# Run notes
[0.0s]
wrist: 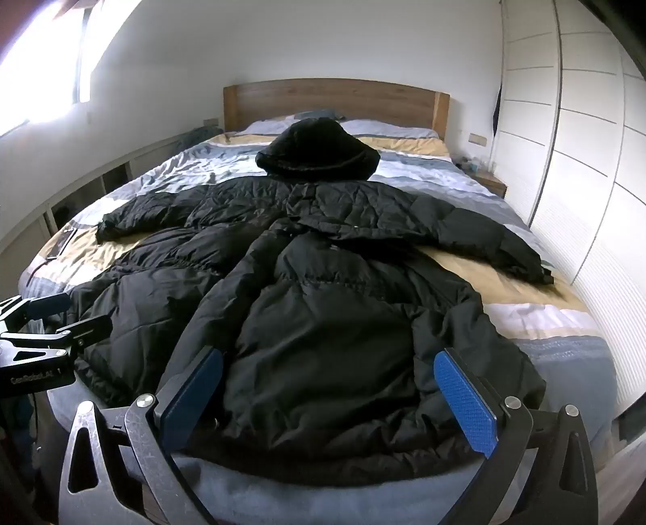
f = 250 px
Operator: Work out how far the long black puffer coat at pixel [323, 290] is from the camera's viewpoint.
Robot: Approximately 266 mm
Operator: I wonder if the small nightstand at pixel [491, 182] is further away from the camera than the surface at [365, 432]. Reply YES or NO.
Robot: YES
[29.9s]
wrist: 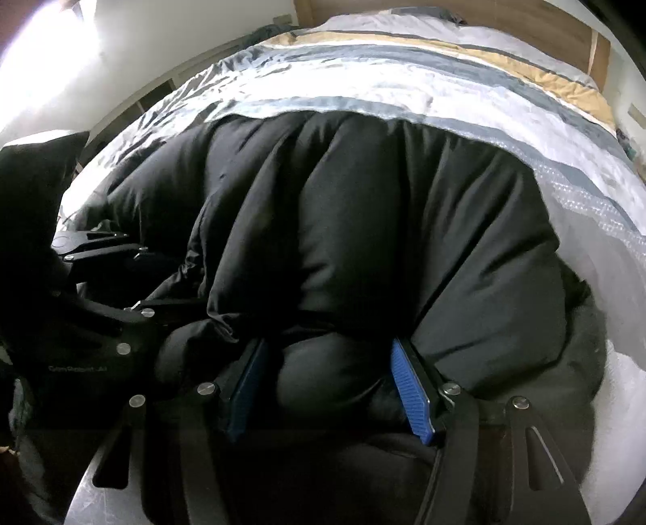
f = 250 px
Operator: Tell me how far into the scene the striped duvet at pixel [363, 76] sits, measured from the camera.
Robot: Approximately 393 mm
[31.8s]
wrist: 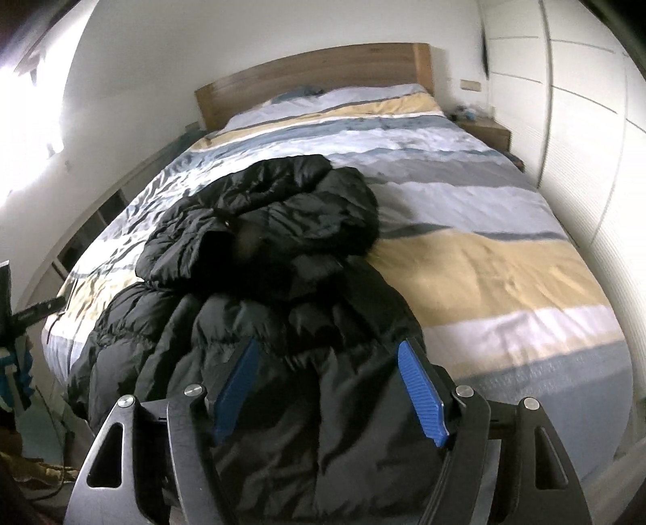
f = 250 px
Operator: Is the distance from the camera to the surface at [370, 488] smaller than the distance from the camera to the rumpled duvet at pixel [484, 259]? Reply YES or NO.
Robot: YES
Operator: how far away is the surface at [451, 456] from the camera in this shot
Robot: Approximately 45 mm
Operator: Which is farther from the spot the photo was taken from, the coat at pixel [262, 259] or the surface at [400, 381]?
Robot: The coat at pixel [262, 259]
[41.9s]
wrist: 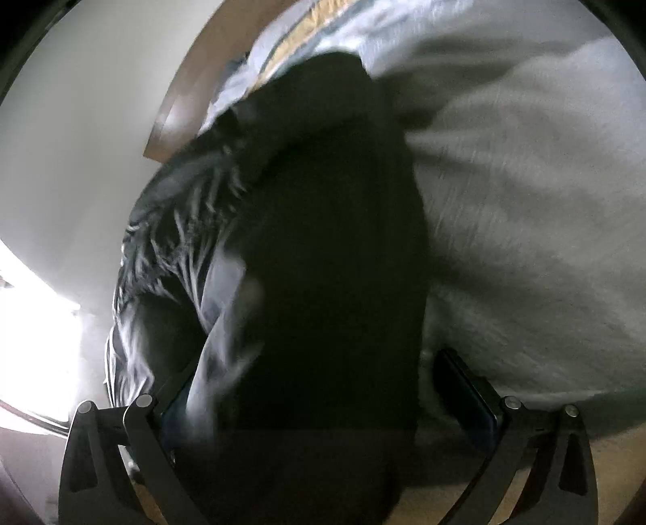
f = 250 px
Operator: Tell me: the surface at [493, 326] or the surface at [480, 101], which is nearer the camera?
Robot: The surface at [493, 326]
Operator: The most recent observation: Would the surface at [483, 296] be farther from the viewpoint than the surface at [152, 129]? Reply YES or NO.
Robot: NO
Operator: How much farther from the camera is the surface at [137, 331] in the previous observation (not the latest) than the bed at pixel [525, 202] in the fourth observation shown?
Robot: 192 mm
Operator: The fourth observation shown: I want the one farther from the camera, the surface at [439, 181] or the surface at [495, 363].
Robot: The surface at [439, 181]
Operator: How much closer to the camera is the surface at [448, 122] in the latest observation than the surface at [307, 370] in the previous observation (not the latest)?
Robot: 115 mm
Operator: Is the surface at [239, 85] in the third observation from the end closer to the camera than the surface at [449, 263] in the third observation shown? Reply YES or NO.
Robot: NO
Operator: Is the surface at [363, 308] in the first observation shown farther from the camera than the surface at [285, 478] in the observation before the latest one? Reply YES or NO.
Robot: YES
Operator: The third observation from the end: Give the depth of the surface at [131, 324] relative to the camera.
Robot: Approximately 90 mm
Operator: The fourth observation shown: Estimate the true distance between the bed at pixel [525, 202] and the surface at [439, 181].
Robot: Approximately 46 mm
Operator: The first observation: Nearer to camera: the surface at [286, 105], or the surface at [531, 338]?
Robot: The surface at [531, 338]
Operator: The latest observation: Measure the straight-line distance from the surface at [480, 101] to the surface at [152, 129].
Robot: Approximately 1985 mm
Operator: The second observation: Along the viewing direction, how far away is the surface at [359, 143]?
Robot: Approximately 105 mm
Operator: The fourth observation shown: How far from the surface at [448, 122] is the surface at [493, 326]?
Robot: Approximately 114 mm
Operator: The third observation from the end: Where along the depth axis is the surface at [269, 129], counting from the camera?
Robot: Approximately 115 mm
